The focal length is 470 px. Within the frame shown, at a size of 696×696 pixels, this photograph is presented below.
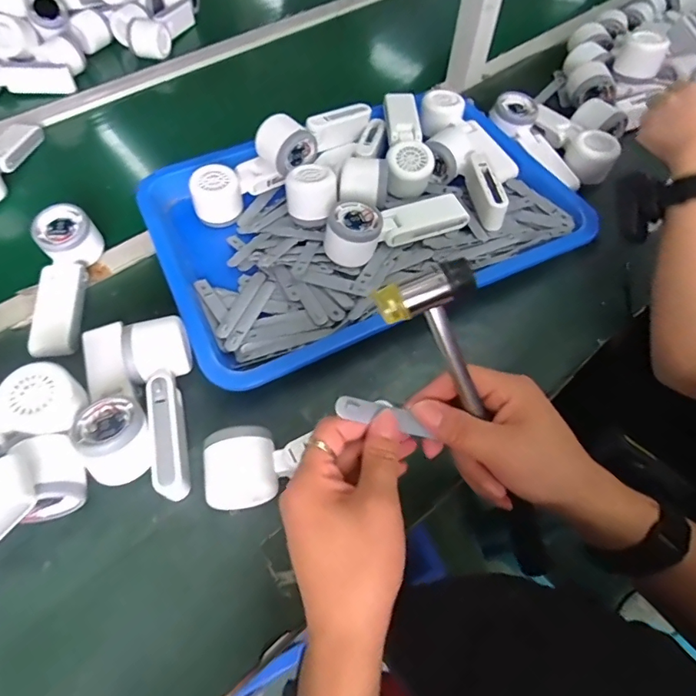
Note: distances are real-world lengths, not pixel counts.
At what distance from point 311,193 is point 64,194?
45.4 cm

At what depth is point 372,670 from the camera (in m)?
0.25

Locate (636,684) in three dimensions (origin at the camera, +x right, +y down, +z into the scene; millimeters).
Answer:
(202, 237, 362)

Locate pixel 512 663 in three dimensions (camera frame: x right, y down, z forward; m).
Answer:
(0.122, 0.235, 0.378)

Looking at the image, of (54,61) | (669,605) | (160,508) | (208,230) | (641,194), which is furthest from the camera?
(54,61)

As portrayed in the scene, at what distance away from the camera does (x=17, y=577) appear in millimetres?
380

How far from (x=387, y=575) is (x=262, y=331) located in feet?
0.93

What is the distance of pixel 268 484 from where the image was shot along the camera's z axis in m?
0.39

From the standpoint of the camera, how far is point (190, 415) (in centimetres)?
45.1

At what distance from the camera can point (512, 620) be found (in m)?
0.39

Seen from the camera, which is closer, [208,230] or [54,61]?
[208,230]

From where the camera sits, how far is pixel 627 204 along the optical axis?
1.646ft

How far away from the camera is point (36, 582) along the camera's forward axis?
0.38 metres

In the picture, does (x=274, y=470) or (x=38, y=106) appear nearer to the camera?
(x=274, y=470)

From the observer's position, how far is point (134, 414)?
0.39m

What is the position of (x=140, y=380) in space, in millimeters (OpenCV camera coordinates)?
(-194, 30, 432)

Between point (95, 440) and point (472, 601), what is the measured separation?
32.9 cm

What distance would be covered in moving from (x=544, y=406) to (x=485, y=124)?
463 mm

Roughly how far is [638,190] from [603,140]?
0.448ft

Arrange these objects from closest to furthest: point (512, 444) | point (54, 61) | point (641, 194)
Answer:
point (512, 444) < point (641, 194) < point (54, 61)

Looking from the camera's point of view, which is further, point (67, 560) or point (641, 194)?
point (641, 194)

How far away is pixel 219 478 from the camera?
383mm

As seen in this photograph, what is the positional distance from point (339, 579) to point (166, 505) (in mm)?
214
